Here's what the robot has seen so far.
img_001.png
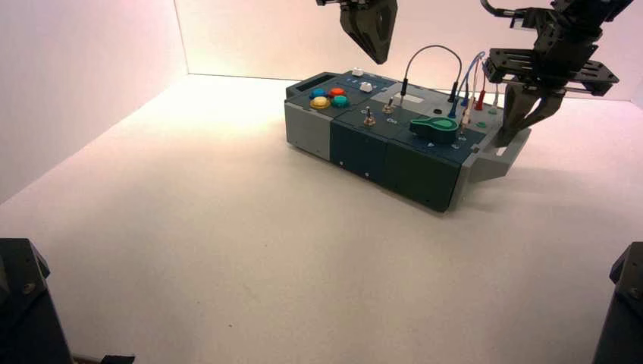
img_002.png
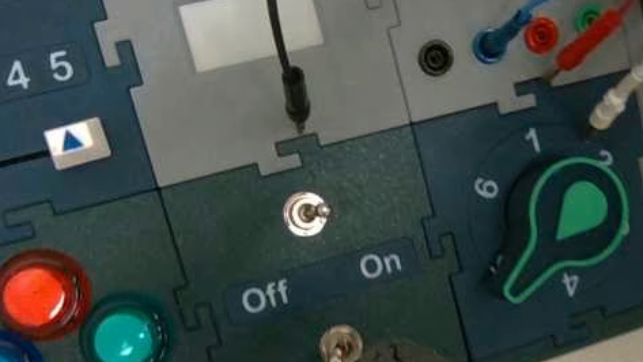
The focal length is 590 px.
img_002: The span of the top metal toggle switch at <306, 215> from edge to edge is 0.018 meters.
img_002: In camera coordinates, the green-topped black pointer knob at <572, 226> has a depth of 0.226 meters.
